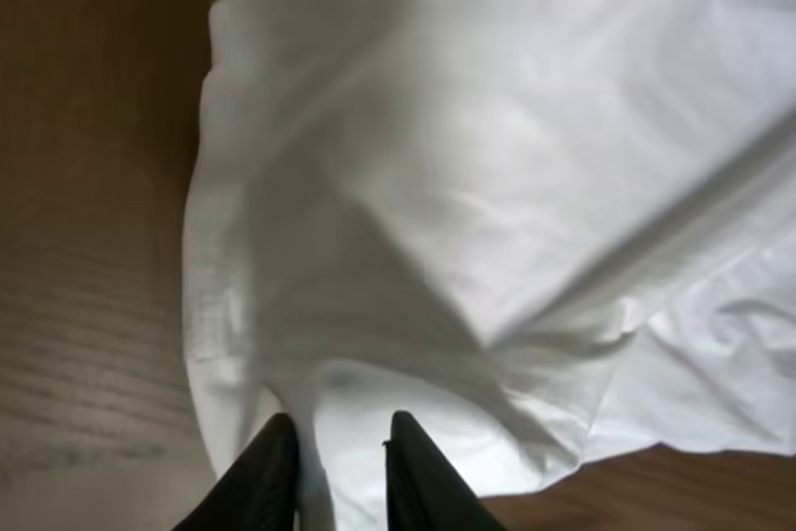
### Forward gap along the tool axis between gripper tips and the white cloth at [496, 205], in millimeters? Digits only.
126

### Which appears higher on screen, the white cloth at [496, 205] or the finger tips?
the white cloth at [496, 205]

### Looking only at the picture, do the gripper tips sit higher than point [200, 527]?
yes

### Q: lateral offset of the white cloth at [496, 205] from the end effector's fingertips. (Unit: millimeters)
right by 70

